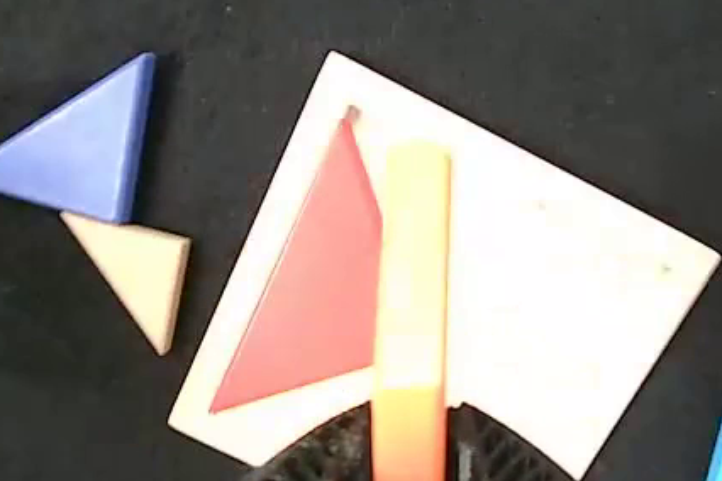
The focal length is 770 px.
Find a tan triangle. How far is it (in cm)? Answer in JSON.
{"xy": [139, 273], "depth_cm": 22.6}
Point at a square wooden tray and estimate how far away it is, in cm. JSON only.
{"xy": [600, 304], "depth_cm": 23.1}
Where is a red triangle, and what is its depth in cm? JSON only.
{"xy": [321, 285], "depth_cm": 22.8}
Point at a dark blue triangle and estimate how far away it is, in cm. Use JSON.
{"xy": [77, 151], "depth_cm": 21.6}
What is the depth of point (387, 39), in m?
0.215
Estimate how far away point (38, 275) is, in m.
0.233
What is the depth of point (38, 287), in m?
0.234
